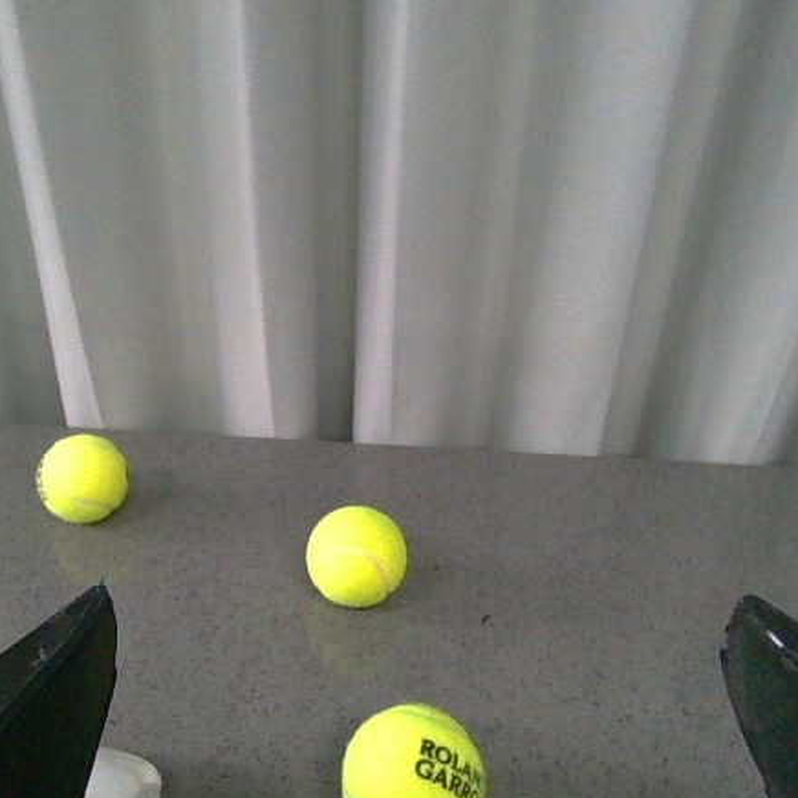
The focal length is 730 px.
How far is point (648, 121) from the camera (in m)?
0.525
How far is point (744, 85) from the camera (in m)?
0.538
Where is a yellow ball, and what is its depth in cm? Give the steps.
Location: (414, 776)
Edge pixels: (343, 782), (484, 782)
Size in the image = 484 - 343 = 141 px
Actual size ≈ 6.5 cm
Distance from the camera = focal length · actual size / size in the image = 730 · 6.5 / 141 = 33.7 cm
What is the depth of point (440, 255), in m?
0.603
